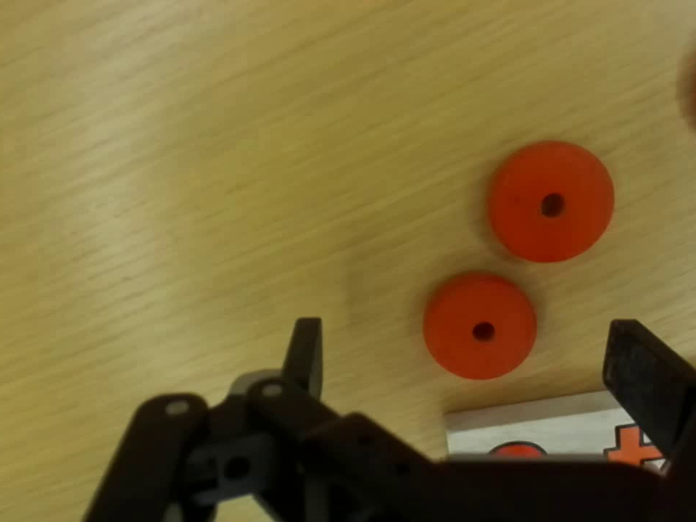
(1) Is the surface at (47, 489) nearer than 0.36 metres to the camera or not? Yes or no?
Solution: Yes.
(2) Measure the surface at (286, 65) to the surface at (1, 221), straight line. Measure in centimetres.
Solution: 10.6 centimetres or so.
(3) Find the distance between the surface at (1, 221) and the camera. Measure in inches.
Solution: Depth: 7.0 inches.
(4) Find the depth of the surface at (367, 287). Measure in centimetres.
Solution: About 17.8 centimetres from the camera.
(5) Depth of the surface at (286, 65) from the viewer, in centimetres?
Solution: It's roughly 15.8 centimetres from the lens.
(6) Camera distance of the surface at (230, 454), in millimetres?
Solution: 112 millimetres, roughly.
